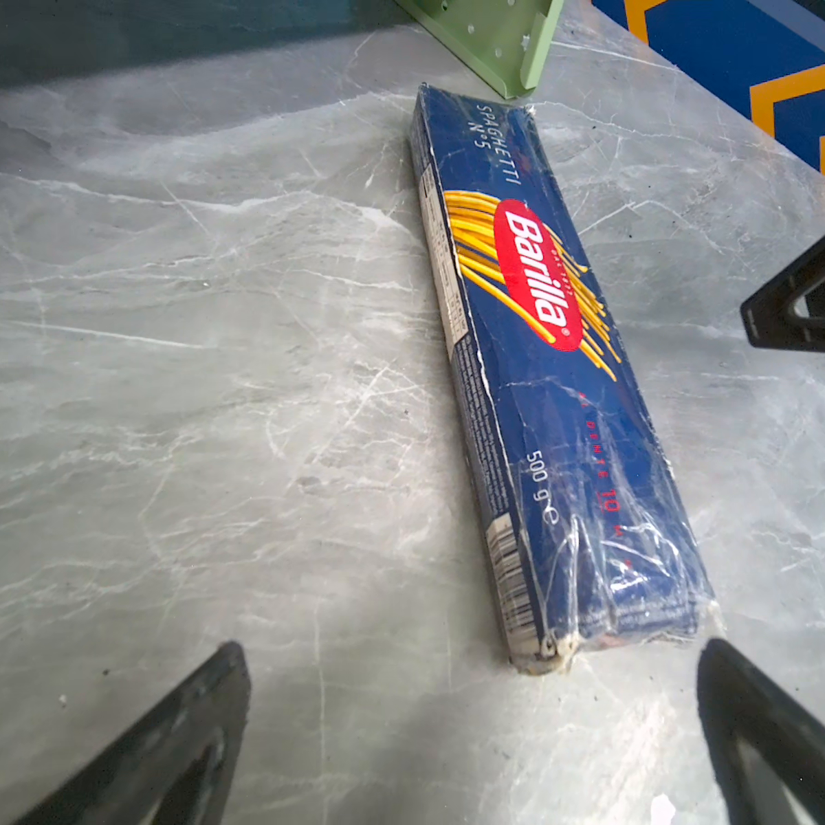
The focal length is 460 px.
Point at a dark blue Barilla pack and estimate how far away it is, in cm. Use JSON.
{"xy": [599, 577], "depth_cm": 14.0}
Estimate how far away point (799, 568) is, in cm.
20.7
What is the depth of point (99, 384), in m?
0.169
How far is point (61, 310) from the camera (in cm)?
17.9
